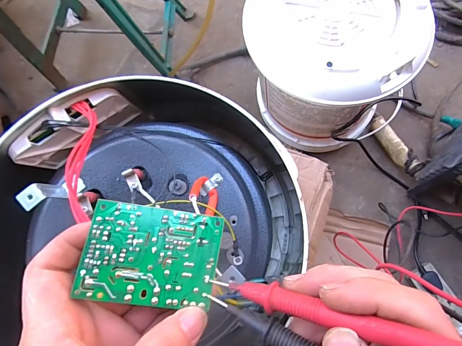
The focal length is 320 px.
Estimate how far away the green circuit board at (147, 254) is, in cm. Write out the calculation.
Opposite edges: (82, 248), (216, 266)
Physical size ≈ 7.9 cm
Size in pixels = √((216 - 82)² + (266 - 248)²) = 135 px
Distance from the camera = focal length × physical size / size in pixels = 320 × 7.9 / 135 = 18.7 cm
